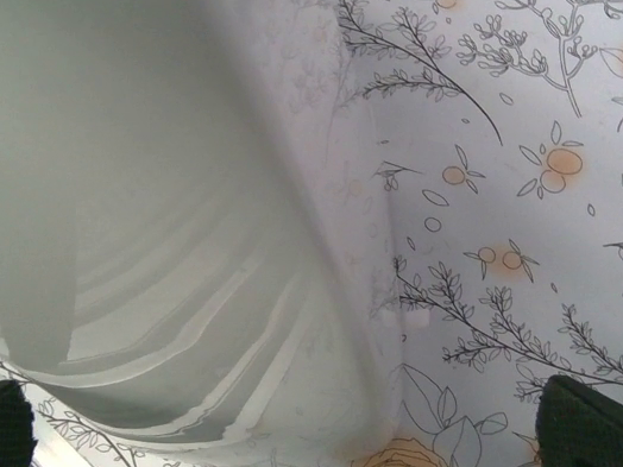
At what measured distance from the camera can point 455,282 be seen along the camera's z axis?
19.4 centimetres

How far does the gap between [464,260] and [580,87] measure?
0.09m

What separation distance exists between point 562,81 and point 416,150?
0.222 ft

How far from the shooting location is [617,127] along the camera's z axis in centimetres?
20.8

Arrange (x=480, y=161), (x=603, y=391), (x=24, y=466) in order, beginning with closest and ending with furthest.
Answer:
(x=24, y=466) → (x=603, y=391) → (x=480, y=161)

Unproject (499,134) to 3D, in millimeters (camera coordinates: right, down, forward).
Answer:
(76, -40, 212)

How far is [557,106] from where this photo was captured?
0.21m

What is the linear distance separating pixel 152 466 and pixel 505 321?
13.8 centimetres

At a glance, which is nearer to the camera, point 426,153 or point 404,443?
point 404,443

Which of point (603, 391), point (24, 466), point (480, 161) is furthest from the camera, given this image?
point (480, 161)

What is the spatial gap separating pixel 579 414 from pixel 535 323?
10.7 centimetres

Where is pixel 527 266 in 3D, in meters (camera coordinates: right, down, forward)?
(0.079, 0.012, 0.193)

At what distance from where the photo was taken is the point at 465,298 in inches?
7.53

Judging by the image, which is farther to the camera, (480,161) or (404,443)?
(480,161)

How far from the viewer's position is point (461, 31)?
23.2cm

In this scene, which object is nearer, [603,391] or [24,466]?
[24,466]

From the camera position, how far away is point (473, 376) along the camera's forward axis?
0.18m

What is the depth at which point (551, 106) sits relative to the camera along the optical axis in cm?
21.4

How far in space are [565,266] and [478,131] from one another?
63 millimetres

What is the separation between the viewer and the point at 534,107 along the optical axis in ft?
0.70

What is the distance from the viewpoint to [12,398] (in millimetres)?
88

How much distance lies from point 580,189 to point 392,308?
8.6 cm

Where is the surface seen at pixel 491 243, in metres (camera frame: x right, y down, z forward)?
(0.068, 0.004, 0.197)
